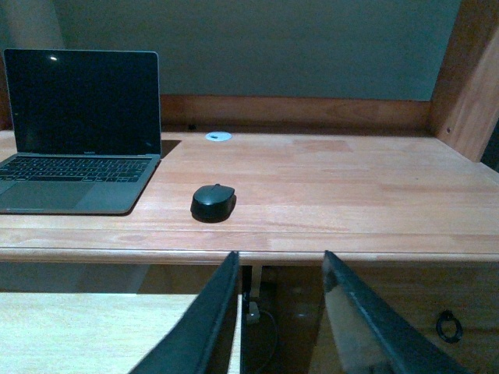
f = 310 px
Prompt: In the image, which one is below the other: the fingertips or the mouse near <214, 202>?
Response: the fingertips

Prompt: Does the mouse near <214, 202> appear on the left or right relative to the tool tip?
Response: left

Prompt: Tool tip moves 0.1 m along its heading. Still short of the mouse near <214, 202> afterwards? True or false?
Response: true

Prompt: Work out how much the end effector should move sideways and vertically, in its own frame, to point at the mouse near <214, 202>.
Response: 0.060 m to the left / 0.168 m down

